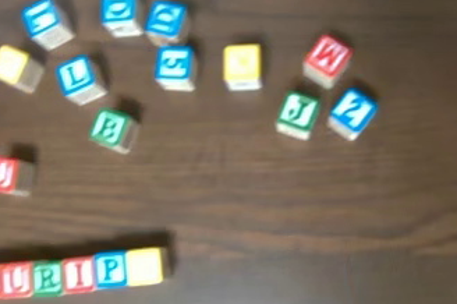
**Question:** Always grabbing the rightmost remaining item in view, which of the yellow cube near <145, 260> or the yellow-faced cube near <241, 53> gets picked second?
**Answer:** the yellow cube

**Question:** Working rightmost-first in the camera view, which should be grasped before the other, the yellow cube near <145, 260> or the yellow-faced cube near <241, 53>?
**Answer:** the yellow-faced cube

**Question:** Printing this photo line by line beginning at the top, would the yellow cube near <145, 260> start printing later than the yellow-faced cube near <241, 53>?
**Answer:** yes

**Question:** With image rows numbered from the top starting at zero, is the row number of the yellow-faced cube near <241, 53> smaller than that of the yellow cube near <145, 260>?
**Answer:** yes

